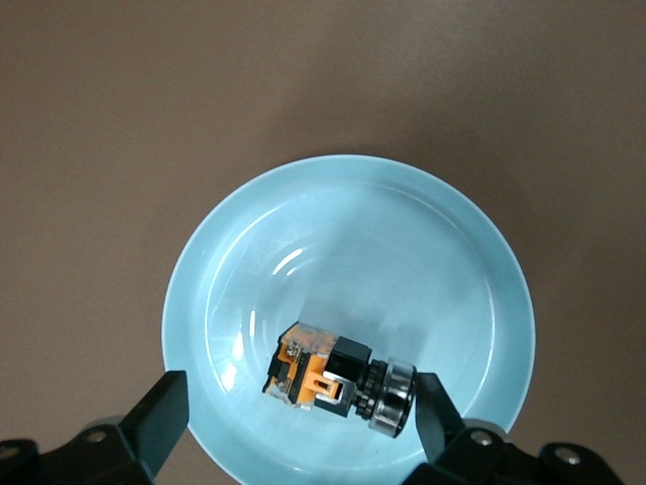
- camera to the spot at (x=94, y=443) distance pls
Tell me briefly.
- It's about 10.2 cm away.
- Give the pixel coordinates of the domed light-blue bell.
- I don't see any domed light-blue bell in this image.
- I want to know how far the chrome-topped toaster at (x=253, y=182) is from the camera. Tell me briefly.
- I can't tell, because I don't see any chrome-topped toaster.
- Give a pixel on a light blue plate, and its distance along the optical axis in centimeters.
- (x=349, y=167), 19.0 cm
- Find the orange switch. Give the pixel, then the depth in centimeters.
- (x=334, y=378), 17.8 cm
